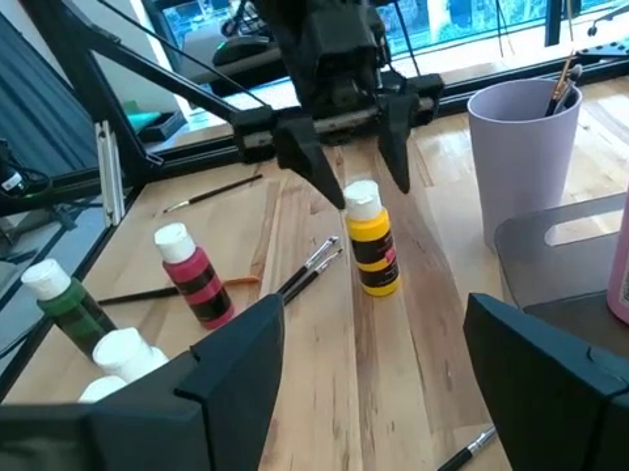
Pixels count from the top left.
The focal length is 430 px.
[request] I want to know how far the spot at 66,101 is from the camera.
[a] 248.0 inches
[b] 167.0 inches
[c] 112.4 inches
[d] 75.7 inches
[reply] c
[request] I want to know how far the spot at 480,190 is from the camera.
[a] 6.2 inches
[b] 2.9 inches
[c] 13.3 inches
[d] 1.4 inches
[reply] c
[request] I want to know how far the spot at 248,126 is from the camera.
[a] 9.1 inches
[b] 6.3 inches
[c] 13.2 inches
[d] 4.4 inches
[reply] c
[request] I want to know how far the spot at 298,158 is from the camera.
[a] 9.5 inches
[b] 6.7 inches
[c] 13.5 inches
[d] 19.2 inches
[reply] c
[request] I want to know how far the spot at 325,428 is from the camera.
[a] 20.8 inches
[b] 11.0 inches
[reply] b
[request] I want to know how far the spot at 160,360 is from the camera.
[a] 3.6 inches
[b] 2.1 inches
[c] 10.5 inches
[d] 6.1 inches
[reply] c
